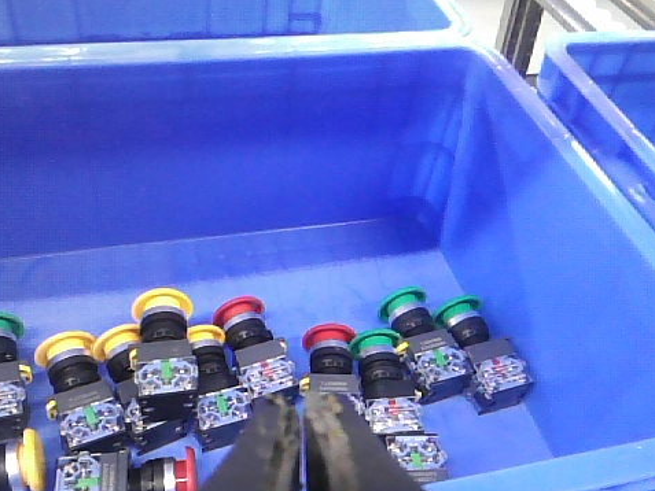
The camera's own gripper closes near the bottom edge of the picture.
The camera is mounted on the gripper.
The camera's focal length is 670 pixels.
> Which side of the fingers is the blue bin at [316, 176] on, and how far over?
right 19 millimetres
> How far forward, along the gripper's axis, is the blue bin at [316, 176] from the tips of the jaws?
422 millimetres
